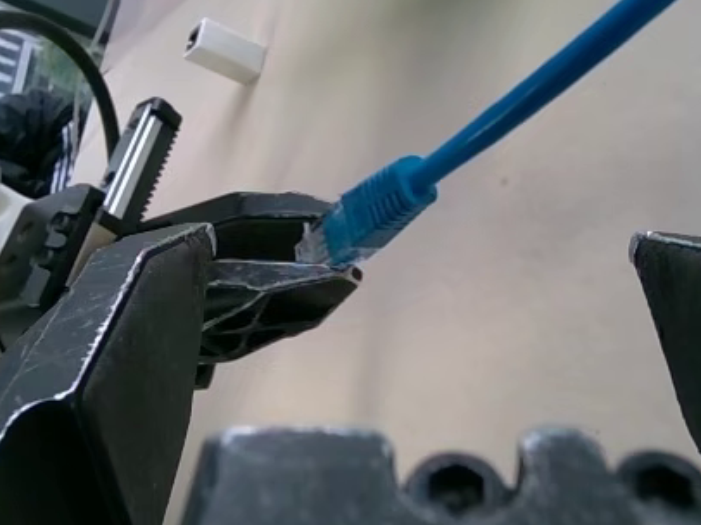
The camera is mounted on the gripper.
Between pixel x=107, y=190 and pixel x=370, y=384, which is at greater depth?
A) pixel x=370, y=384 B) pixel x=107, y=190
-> A
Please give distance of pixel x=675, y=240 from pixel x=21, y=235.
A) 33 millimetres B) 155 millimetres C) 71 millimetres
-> B
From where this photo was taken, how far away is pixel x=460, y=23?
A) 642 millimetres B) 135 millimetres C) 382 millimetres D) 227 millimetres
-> D
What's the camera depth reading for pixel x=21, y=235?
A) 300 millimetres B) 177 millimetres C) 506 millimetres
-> B
